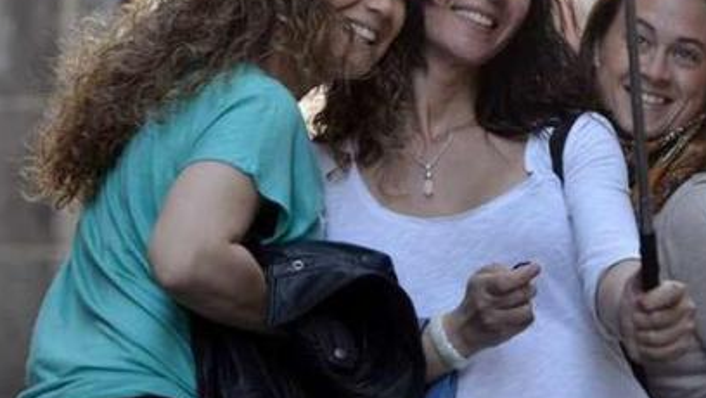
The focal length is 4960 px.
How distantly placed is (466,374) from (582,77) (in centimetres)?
62

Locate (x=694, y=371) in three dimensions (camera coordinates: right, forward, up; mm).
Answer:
(448, 6501, -226)

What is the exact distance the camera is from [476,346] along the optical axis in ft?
20.0

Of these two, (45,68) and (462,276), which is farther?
(45,68)

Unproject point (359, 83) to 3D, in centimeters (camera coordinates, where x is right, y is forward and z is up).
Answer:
(1, 655, 15)

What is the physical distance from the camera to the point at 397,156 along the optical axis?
6.52 metres

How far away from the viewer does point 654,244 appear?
5.99 m

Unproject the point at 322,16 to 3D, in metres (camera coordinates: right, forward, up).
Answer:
(-0.04, 6.24, 0.23)

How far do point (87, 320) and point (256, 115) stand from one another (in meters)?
0.33

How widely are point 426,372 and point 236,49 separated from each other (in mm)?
466

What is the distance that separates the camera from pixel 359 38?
20.6 ft

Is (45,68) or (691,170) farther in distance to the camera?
(45,68)

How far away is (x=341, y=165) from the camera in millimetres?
6529

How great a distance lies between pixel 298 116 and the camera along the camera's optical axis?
609cm

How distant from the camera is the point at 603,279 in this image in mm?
6177

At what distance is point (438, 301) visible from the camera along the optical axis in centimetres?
632

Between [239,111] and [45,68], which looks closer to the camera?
[239,111]

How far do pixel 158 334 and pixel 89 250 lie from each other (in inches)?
7.5

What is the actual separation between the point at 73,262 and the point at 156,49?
0.95ft

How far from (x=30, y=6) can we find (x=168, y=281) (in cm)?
875

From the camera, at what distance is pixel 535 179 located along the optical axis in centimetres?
641
